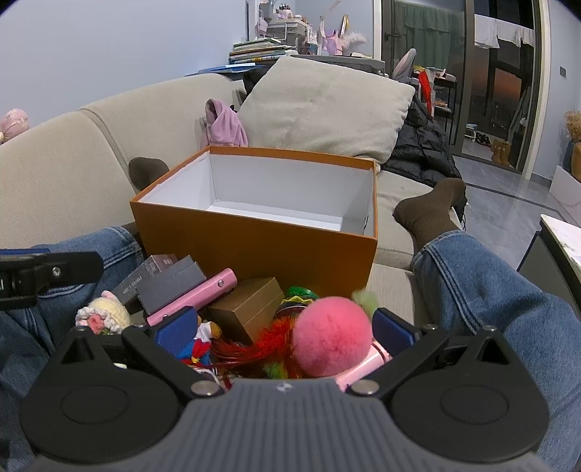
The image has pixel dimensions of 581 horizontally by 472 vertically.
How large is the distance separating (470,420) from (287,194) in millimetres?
445

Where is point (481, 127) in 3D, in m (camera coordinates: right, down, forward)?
(2.201, -1.317, 2.288)

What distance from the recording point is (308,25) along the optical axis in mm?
1271

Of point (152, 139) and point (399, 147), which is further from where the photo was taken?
point (399, 147)

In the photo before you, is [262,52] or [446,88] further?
[446,88]

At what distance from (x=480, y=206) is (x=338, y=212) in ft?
4.741

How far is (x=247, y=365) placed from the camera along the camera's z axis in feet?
0.760

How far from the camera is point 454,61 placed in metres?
1.645

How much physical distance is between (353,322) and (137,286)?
228mm

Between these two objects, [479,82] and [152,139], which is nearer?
[152,139]

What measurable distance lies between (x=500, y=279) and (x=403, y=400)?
246 mm

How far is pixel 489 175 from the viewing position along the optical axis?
1.760 metres

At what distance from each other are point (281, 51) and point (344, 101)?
0.682 m

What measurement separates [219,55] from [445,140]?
0.990 meters

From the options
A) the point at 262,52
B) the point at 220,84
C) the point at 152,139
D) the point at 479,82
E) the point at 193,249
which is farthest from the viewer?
the point at 479,82

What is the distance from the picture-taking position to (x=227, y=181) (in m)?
0.477

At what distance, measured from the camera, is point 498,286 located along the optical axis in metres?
0.204

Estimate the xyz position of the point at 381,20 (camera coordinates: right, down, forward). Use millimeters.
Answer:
(749, -1765, 1504)

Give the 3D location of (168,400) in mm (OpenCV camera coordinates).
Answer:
(-26, 34, 48)

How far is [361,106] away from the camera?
587 mm

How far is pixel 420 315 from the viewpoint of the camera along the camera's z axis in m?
0.306

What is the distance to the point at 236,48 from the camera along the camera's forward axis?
3.485 ft

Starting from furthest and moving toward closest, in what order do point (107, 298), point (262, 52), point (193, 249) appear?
1. point (262, 52)
2. point (193, 249)
3. point (107, 298)
